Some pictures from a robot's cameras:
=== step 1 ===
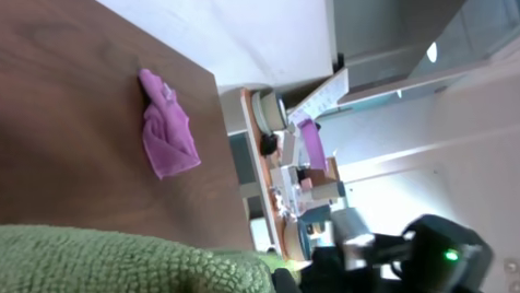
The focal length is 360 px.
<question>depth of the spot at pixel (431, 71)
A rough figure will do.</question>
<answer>About 2.4 meters.</answer>
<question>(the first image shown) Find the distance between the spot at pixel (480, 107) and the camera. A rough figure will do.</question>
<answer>About 3.4 meters.</answer>
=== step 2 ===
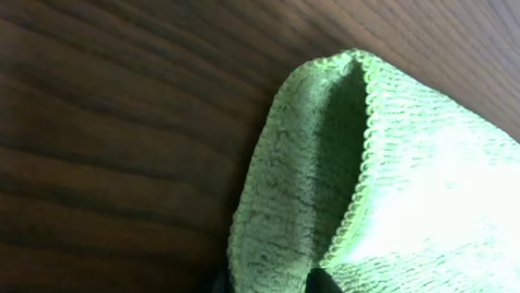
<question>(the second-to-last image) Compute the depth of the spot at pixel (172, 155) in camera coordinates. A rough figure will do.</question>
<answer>About 0.6 meters.</answer>
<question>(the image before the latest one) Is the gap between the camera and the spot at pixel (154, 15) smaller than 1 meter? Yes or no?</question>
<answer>Yes.</answer>
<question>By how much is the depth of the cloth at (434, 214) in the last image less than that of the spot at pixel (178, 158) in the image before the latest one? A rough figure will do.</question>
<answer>0.5 meters.</answer>
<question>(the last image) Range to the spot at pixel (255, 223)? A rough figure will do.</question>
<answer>About 0.1 meters.</answer>
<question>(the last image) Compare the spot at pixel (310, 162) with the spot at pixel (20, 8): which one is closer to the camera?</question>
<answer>The spot at pixel (20, 8).</answer>
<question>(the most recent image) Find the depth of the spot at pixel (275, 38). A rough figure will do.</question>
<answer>About 0.1 meters.</answer>
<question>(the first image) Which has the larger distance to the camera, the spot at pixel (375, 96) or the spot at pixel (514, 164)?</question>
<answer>The spot at pixel (514, 164).</answer>
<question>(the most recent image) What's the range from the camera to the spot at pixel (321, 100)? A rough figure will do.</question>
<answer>About 0.1 meters.</answer>
